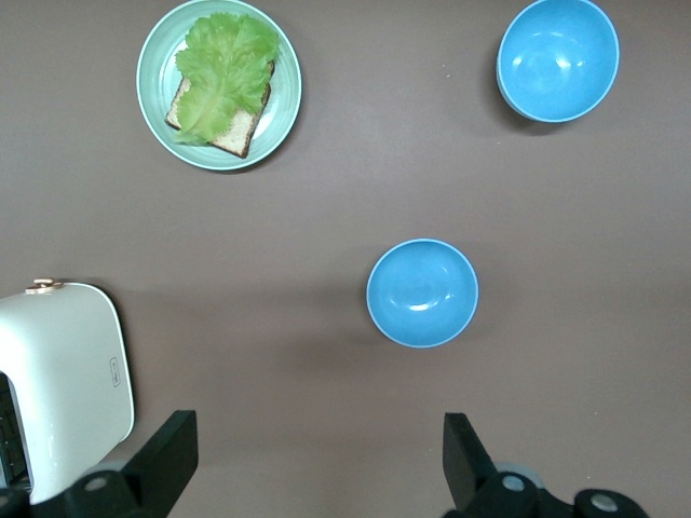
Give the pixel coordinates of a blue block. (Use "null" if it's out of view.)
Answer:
null
